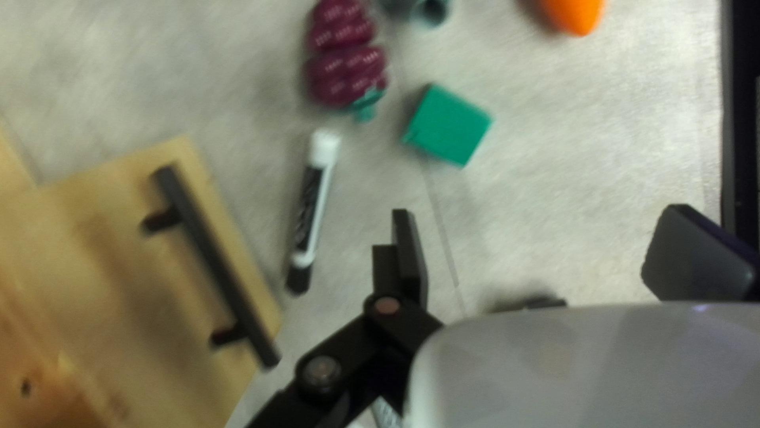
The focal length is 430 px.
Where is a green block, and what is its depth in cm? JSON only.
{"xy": [449, 125], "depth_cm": 23.6}
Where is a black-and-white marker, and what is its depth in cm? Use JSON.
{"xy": [312, 213], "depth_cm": 28.4}
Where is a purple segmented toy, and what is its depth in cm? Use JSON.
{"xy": [346, 53], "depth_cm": 22.1}
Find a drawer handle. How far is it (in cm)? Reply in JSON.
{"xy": [217, 270], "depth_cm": 23.2}
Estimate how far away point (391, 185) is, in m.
0.29
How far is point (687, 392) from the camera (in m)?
0.07
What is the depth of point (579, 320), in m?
0.08
